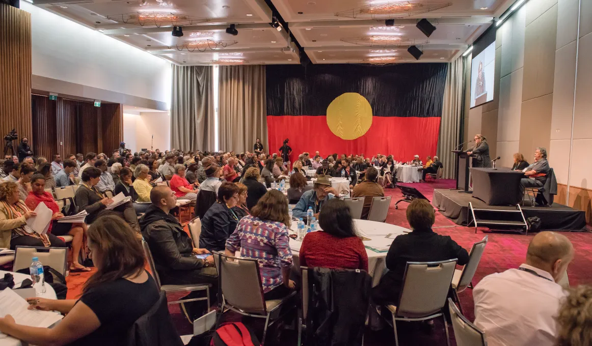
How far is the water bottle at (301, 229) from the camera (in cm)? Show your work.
Edge pixels: (301, 219), (300, 241)
Real size ≈ 19.9 cm
Apparent size = √((301 − 300)² + (241 − 219)²) = 22 px
Focal length ≈ 380 px
Distance = focal length × real size / apparent size = 380 × 19.9 / 22 = 343.7 cm
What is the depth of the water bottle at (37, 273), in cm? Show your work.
Edge pixels: (35, 256), (39, 295)
Real size ≈ 23.4 cm
Apparent size = √((39 − 35)² + (295 − 256)²) = 39 px
Distance = focal length × real size / apparent size = 380 × 23.4 / 39 = 228.0 cm
